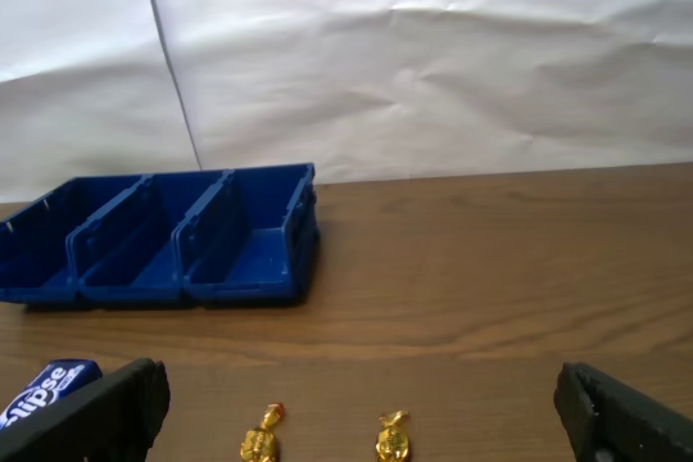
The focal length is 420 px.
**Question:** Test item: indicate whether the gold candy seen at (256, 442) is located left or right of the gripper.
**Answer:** left

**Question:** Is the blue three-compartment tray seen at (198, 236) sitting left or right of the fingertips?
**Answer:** left

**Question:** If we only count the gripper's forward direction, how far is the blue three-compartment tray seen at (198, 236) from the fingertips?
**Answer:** 0.262 m

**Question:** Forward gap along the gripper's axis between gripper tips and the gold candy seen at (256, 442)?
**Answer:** 0.097 m

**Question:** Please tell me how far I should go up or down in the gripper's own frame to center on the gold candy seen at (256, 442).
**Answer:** 0.169 m down

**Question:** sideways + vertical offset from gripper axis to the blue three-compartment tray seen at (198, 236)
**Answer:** 0.159 m to the left, 0.110 m down

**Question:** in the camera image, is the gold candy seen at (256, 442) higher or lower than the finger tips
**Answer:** lower

